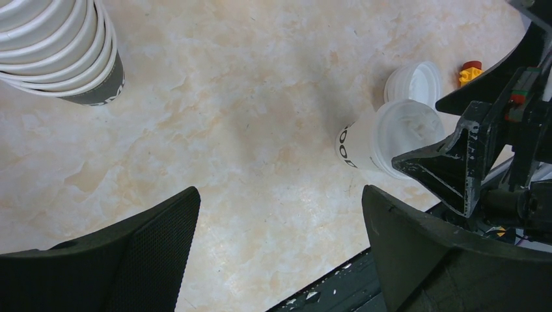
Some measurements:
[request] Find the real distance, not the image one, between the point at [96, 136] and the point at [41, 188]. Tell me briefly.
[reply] About 2.9 inches.
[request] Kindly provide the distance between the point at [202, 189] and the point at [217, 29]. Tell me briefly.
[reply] Straight line: 8.0 inches.
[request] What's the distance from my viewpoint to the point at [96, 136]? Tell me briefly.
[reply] 12.3 inches or so.
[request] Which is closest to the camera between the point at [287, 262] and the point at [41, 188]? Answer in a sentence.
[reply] The point at [41, 188] is in front.
